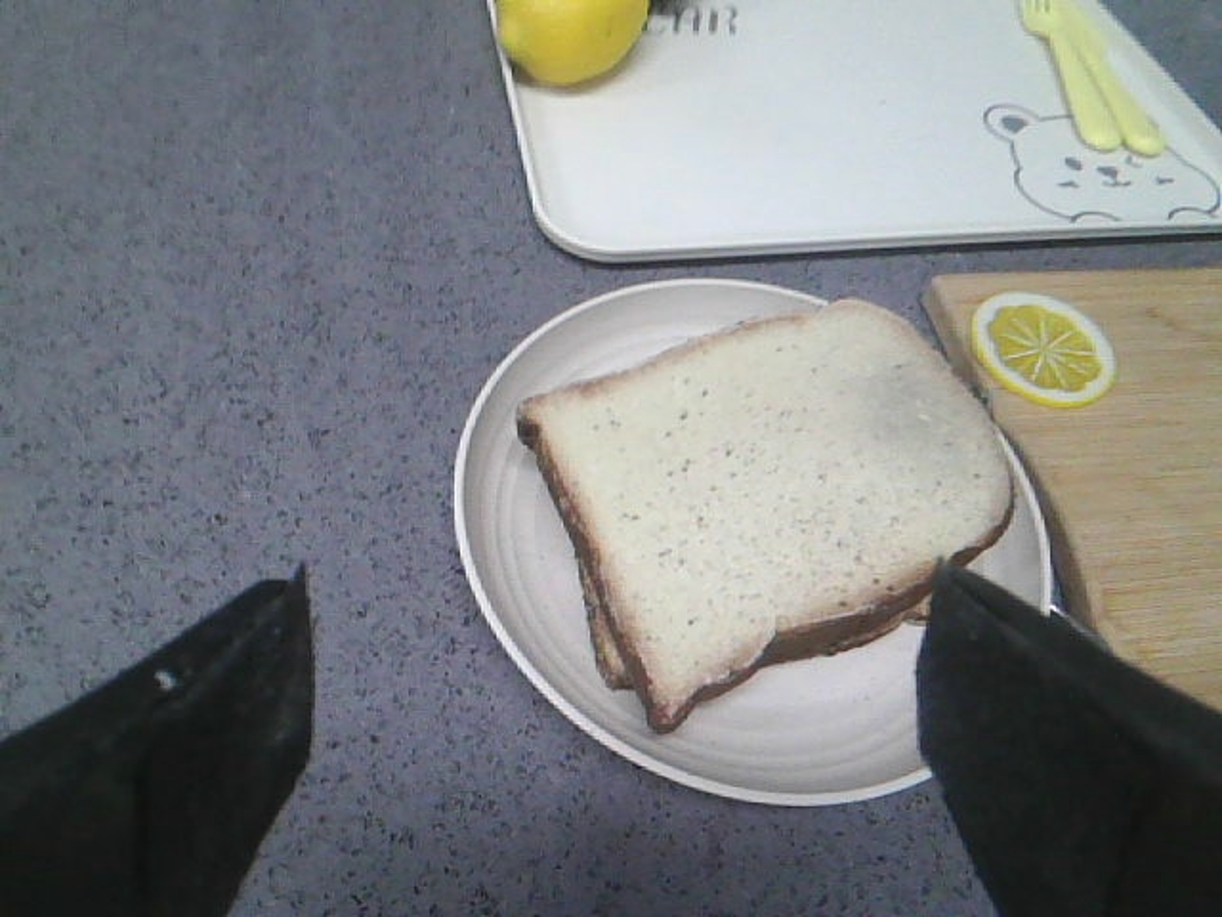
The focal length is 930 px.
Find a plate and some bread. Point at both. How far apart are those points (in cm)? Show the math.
Plate: at (816, 730), depth ≈ 28.9 cm
Bread: at (766, 488), depth ≈ 28.6 cm
Gap across the image ≈ 7.6 cm
Depth gap = 28.9 − 28.6 = 0.3 cm
Total distance = √(gap across the image² + depth gap²) = √(7.6² + 0.3²) = 7.6 cm
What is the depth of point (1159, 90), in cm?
53.1
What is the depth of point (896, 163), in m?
0.471
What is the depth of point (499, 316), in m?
0.379
